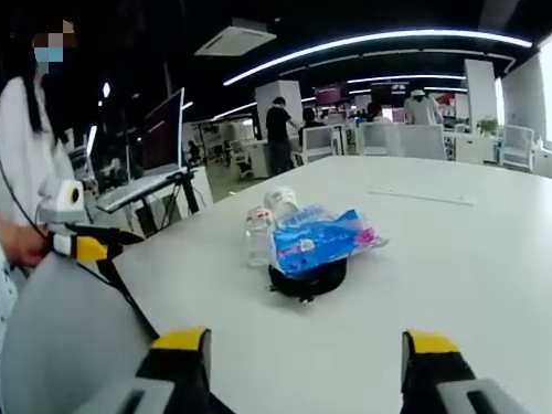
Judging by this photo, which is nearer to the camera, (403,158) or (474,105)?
(403,158)

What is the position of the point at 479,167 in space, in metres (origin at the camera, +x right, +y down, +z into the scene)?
(0.876, -0.209, 0.716)

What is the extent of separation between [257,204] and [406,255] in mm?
450

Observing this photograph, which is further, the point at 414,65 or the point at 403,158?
the point at 414,65

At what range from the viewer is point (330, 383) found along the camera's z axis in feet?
0.503

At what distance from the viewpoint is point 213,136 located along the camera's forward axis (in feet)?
18.283

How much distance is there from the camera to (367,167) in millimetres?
898

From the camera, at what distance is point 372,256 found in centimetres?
32.2

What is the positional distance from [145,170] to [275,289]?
78.8 centimetres

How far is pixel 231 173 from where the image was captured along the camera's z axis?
5161 millimetres

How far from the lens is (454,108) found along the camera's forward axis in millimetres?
3909

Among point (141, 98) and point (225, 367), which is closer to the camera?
point (225, 367)

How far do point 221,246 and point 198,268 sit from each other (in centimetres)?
7.8

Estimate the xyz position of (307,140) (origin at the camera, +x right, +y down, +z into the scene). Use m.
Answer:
(0.387, -0.855, 2.874)

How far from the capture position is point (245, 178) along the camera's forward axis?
4.838 metres

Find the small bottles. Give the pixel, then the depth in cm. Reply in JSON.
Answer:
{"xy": [262, 229], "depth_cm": 38.1}

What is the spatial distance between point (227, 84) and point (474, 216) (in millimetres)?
5866

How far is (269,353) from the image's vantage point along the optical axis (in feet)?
0.655
